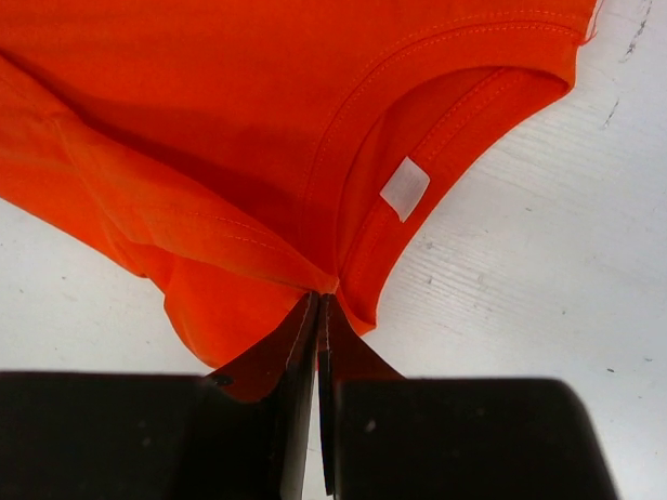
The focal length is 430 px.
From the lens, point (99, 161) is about 244 millimetres away.
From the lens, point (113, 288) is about 289 millimetres away.
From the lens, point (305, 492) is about 88 millimetres away.
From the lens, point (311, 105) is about 231 millimetres away.
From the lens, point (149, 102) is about 244 millimetres away.
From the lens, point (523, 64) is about 198 millimetres away.
